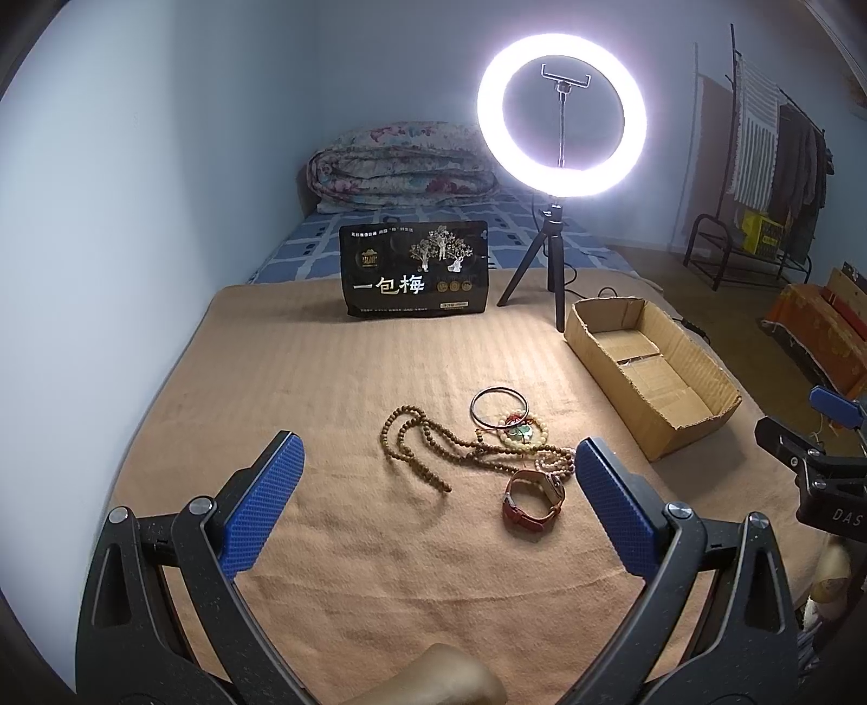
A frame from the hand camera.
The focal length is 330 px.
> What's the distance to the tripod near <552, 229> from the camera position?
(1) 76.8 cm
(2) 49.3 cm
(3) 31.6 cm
2
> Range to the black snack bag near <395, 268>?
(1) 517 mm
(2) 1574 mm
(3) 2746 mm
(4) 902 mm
1
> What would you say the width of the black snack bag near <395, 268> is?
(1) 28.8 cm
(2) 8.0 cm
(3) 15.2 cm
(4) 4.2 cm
3
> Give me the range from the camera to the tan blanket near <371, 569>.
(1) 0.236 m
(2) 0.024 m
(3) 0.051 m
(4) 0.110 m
1
